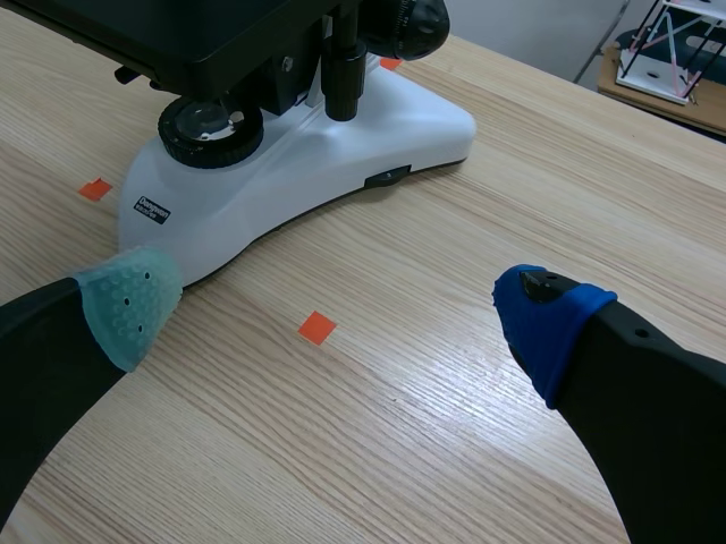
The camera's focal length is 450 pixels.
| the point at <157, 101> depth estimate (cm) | 41 |
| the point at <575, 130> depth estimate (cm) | 45 |
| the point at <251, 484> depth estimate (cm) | 25 |
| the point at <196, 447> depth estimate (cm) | 26 |
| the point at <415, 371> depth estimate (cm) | 30 |
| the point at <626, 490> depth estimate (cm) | 8 |
